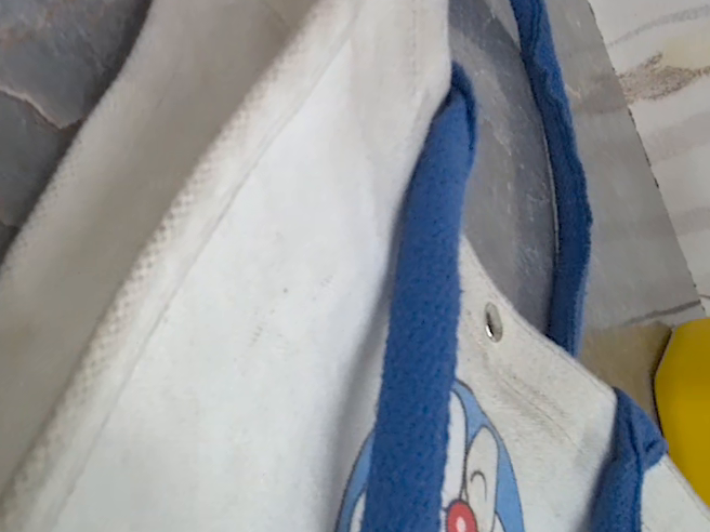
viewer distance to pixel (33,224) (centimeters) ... 9.4
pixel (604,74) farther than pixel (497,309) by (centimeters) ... 24.0
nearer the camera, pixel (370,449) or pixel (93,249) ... pixel (93,249)
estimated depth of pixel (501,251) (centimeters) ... 27.8
